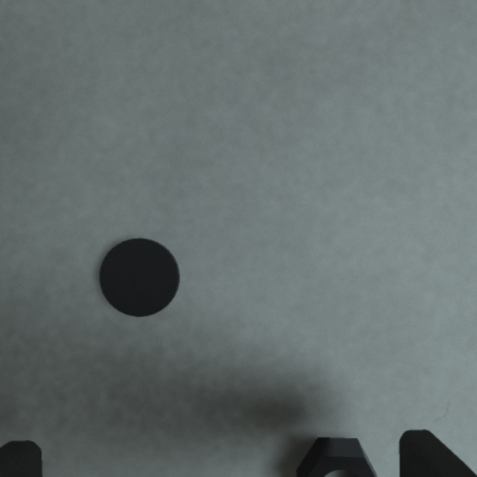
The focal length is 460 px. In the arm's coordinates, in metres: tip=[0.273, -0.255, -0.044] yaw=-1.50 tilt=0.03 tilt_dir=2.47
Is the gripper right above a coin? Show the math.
Coin: at (139, 277)
Where the gripper would land: (233, 414)
Error right in the image ≈ -0.023 m
Error up in the image ≈ 0.039 m
Image right, in the arm's axes = (cos(yaw), sin(yaw)) = (cos(-1.50), sin(-1.50)) = (0.071, -0.997)
Image up, in the arm's axes = (-sin(yaw), cos(yaw)) = (0.997, 0.071)
Move = error right * image right + error up * image up = -0.023 * (0.071, -0.997) + 0.039 * (0.997, 0.071) = (0.037, 0.026) m
Goal = tip + move = (0.273, -0.255) + (0.037, 0.026) = (0.310, -0.229) m
Length of the move = sqrt(0.037^2 + 0.026^2) = 0.045 m
Lined up (within 0.02 m)? 0.045 >= 0.02, so no
